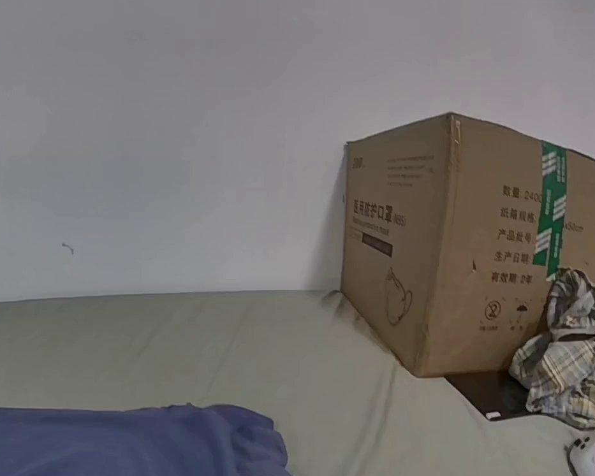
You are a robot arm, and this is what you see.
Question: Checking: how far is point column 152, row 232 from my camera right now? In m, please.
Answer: 1.110 metres

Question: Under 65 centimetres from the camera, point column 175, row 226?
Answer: no

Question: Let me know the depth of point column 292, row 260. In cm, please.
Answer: 120.4 centimetres

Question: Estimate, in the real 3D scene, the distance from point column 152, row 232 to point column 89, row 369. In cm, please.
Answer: 57.9 centimetres

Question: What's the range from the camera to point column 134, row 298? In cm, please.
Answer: 106.2 centimetres

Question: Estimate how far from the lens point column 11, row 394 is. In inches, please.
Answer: 18.7 inches

